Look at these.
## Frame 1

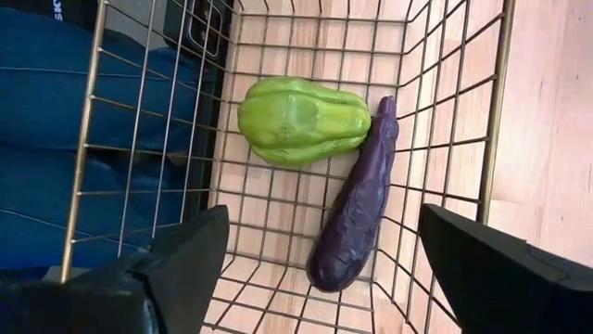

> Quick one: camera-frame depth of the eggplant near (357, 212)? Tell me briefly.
The depth is 22.7 cm.
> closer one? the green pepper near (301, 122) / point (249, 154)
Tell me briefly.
It's the green pepper near (301, 122).
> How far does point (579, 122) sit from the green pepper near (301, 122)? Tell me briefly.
I get 21.9 cm.
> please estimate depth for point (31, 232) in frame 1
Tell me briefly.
About 39.1 cm from the camera.
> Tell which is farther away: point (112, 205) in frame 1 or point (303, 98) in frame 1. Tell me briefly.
Farther: point (112, 205) in frame 1
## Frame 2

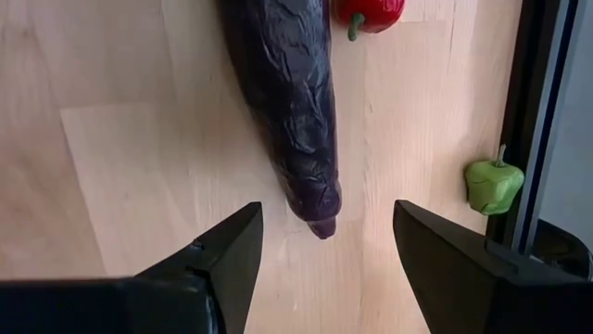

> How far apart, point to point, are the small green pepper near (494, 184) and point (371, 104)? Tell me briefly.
It's about 8.9 cm.
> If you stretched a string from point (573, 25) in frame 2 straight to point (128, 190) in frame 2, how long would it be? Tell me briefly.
Approximately 24.6 cm.
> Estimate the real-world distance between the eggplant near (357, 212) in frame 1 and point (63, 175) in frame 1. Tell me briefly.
About 38.7 cm.
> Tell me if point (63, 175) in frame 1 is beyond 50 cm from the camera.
no
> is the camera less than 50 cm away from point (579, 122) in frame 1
yes
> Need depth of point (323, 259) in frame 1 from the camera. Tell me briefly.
About 23.0 cm.
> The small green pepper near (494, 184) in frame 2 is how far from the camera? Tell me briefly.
The depth is 17.5 cm.
